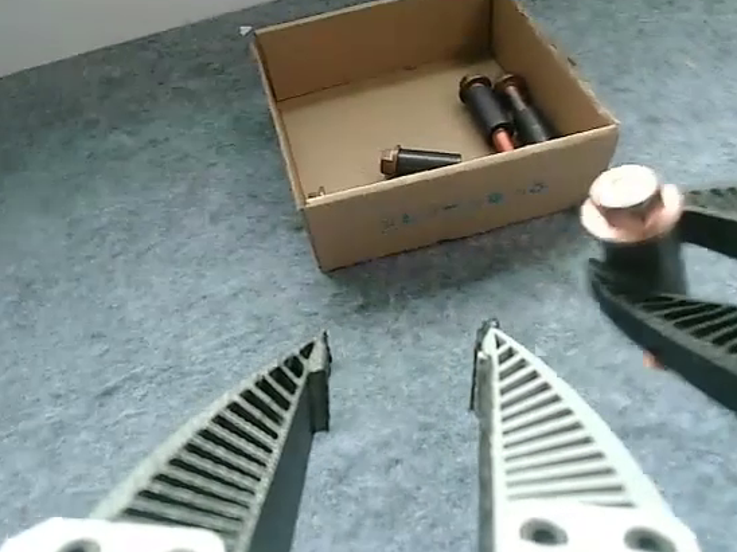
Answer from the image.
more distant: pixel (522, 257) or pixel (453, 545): pixel (522, 257)
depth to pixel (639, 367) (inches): 10
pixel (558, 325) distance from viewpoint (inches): 11
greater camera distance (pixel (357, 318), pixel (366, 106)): pixel (366, 106)
